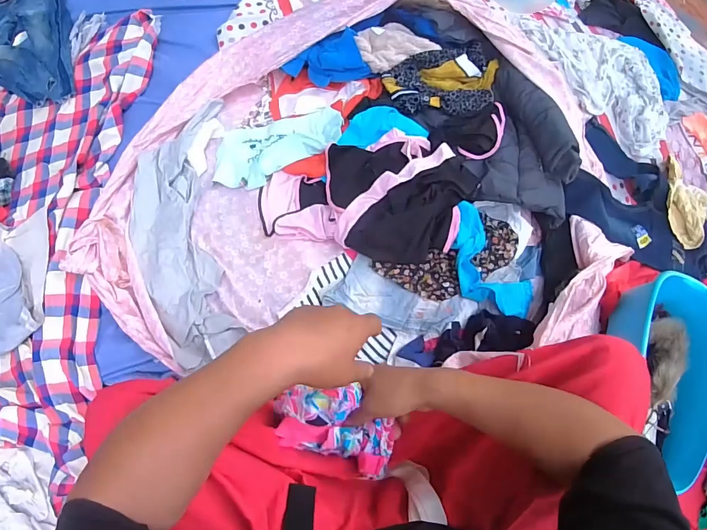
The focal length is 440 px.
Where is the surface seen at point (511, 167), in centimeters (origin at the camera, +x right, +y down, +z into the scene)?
(34.7, -21.9, 90.4)

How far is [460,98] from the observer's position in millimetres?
930

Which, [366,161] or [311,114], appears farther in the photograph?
[311,114]

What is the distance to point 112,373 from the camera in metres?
0.840

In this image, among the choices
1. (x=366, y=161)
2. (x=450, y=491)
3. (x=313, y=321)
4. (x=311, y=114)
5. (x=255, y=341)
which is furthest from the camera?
(x=311, y=114)

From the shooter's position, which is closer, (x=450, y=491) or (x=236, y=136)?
(x=450, y=491)

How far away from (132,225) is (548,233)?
0.938m

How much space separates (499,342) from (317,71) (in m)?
0.732

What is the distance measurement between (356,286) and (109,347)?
559 mm

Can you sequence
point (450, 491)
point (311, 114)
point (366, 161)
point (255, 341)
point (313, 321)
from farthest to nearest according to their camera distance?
point (311, 114), point (366, 161), point (450, 491), point (313, 321), point (255, 341)

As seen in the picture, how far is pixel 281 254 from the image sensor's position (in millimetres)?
927

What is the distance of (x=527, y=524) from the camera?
1.384 feet

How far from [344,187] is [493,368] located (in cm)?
49.4

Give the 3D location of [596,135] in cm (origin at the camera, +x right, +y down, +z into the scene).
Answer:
(67.4, -37.2, 105.0)

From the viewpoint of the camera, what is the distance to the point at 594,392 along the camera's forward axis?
43.8 cm

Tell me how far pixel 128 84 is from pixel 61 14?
556 mm

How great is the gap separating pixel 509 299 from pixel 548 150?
34.3 centimetres

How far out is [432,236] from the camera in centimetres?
89.4

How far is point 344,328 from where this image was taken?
421mm

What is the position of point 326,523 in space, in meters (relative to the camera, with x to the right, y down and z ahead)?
(-0.029, 0.295, 0.439)

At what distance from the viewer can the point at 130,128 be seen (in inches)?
40.28

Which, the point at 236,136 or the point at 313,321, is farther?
the point at 236,136

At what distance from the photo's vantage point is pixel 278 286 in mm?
922
